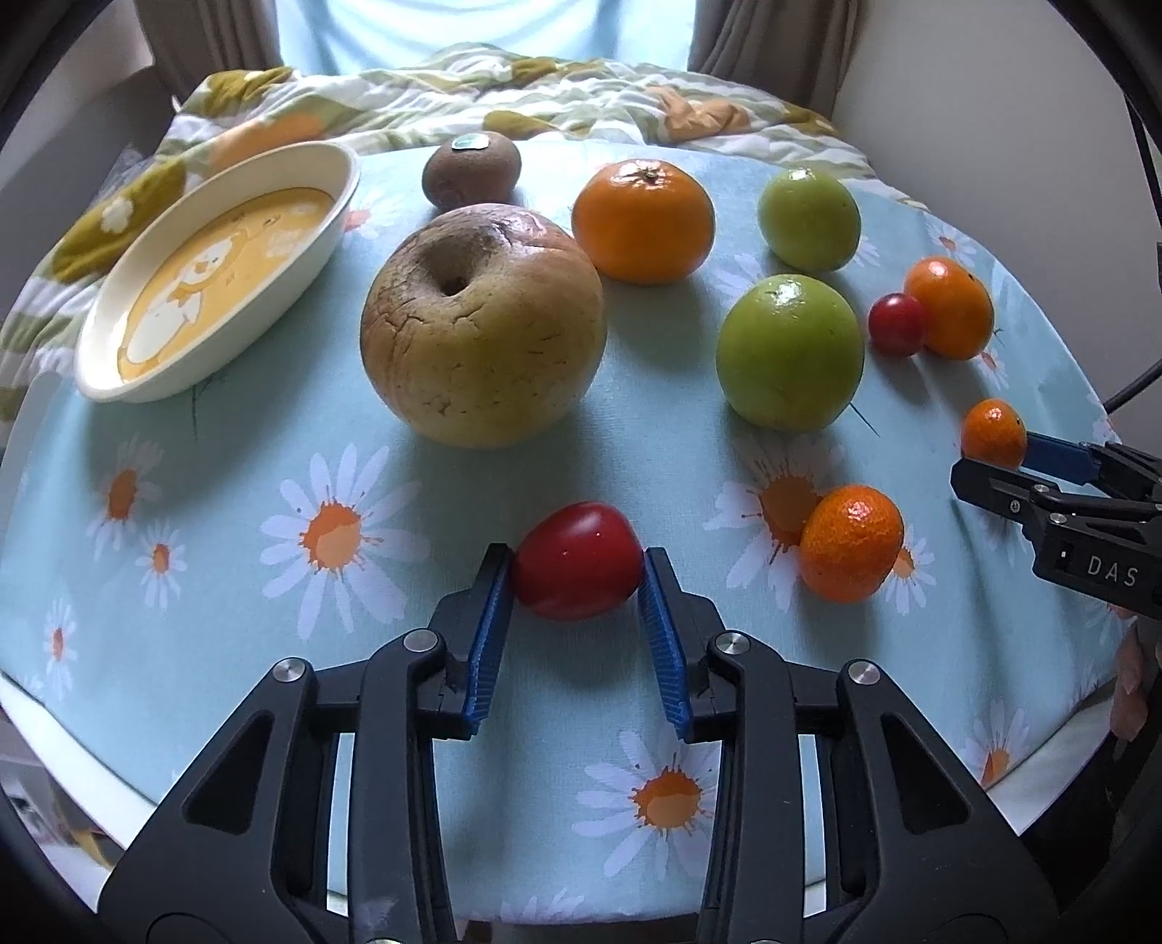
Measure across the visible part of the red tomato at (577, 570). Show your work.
True size ~ 2.9 cm
Opposite edges: (551, 515), (599, 614)
Size in the image = sqrt((599 - 551)**2 + (614 - 515)**2) = 110 px
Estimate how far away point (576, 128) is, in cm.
63.7
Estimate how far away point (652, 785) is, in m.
0.098
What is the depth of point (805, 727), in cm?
6.3
